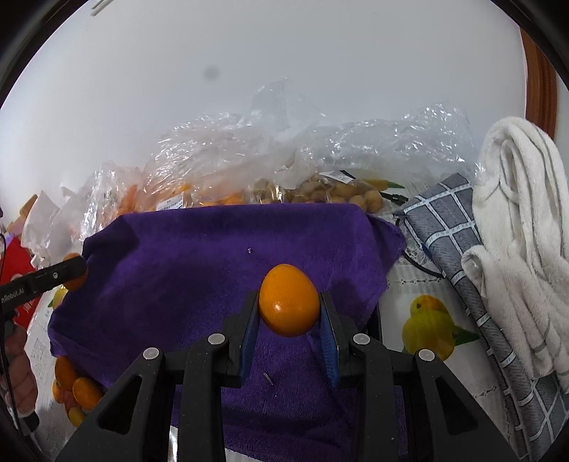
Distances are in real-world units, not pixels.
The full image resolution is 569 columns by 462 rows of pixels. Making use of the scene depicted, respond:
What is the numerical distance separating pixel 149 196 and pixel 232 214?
0.150 m

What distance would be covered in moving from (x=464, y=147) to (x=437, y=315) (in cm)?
16.9

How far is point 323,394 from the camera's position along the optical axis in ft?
0.382

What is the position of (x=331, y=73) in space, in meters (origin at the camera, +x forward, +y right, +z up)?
(0.224, 0.057, 0.226)

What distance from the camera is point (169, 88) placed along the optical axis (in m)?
0.242

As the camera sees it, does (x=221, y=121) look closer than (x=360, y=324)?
No

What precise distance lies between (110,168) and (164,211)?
178mm

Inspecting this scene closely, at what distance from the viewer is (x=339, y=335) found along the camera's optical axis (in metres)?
0.078

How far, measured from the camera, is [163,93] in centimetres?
24.6

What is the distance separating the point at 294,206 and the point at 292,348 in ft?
0.437

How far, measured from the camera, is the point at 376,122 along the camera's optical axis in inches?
6.76

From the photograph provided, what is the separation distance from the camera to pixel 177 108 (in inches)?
10.42

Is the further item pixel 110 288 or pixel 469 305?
pixel 110 288

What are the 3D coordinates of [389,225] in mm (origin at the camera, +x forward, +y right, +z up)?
(198, 98, 17)

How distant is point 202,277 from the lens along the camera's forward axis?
0.671 ft

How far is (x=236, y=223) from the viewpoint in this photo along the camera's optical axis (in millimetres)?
233

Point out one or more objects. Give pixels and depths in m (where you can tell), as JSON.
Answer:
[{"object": "smooth egg-shaped kumquat", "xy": [289, 300], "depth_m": 0.105}, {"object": "white towel", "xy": [519, 227]}]
